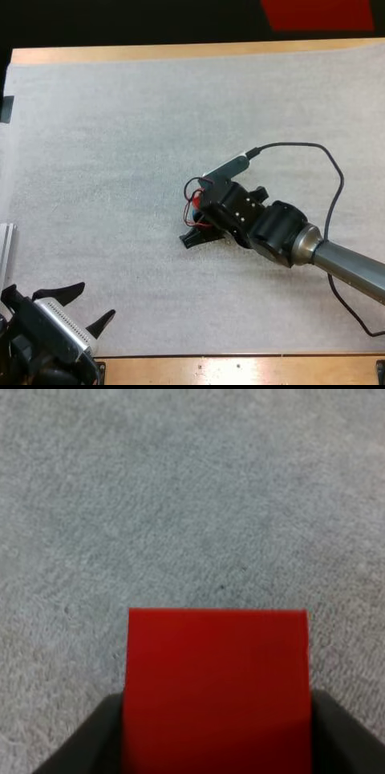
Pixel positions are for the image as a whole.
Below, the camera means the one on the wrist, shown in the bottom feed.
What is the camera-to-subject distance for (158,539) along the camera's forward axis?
0.268m

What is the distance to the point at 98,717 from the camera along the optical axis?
0.095 m

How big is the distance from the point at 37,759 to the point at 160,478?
0.529ft

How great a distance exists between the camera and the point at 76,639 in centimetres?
25.2

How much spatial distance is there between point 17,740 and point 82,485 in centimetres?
14.1

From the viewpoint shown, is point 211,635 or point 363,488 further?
point 363,488

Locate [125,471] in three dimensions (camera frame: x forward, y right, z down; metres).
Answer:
(0.282, -0.039, -0.063)

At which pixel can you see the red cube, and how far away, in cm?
(216, 687), 9.9 cm

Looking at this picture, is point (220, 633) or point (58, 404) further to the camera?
point (58, 404)

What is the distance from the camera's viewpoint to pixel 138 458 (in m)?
0.284

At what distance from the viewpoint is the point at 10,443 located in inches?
11.42

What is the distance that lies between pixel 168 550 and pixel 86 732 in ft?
0.598

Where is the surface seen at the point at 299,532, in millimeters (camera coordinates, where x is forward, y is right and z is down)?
(266, 58, -27)

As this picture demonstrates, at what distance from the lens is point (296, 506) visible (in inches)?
10.68

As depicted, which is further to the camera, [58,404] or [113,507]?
[58,404]

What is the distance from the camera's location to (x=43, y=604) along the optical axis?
259mm

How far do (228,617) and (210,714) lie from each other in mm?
20

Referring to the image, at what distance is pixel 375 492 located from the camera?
0.893 ft
